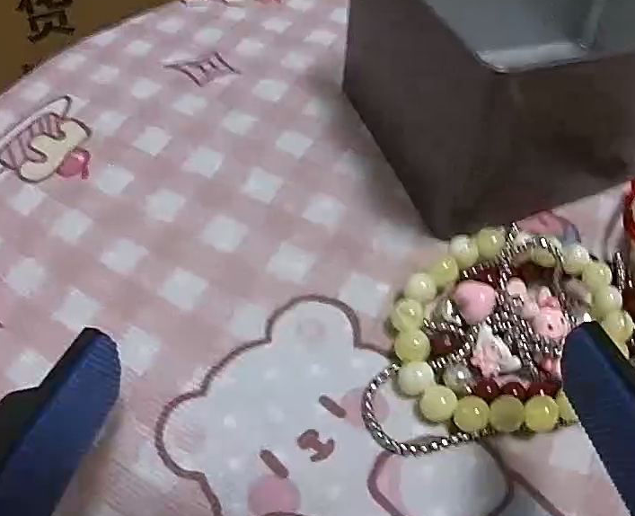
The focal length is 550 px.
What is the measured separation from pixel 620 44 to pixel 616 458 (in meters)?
0.223

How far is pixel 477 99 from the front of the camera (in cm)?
13.2

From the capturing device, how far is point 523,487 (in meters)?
0.128

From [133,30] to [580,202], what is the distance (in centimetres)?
21.9

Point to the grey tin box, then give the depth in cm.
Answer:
(535, 79), 12.9 cm

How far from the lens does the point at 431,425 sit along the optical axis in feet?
0.459

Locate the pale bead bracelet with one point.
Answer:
(463, 340)

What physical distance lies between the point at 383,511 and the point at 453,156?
0.097 metres

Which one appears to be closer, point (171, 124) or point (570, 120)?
point (570, 120)

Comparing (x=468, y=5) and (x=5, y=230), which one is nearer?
(x=5, y=230)

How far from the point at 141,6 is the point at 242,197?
0.787 m

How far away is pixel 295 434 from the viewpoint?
0.138 metres

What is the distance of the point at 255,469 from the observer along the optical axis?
0.132 m

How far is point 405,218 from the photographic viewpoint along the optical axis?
18.2cm

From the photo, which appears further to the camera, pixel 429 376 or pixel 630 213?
pixel 630 213

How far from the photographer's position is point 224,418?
0.458 ft

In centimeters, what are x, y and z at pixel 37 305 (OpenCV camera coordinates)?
(-8.6, 1.7, 15.6)

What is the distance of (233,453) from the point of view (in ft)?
0.440

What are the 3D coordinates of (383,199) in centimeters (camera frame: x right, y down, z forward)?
(2.3, -2.0, 18.7)
